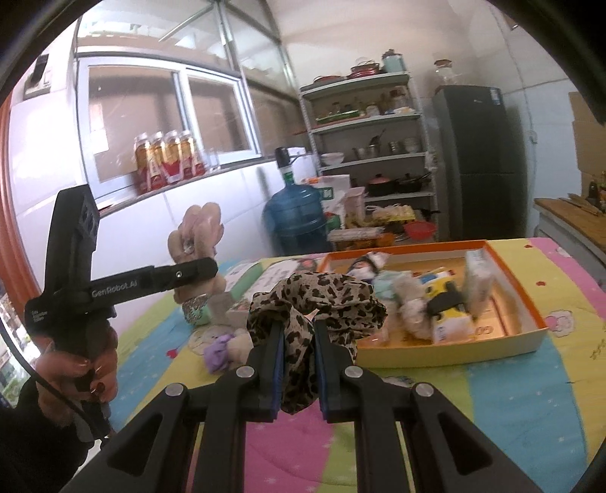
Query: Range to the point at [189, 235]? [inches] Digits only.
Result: 8.1
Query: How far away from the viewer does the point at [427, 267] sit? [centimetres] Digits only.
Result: 34.5
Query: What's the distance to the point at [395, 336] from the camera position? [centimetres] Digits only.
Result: 24.2
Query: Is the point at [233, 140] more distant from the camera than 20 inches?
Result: yes
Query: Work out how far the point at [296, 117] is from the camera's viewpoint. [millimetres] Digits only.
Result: 1971
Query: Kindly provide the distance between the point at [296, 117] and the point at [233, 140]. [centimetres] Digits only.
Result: 122.5
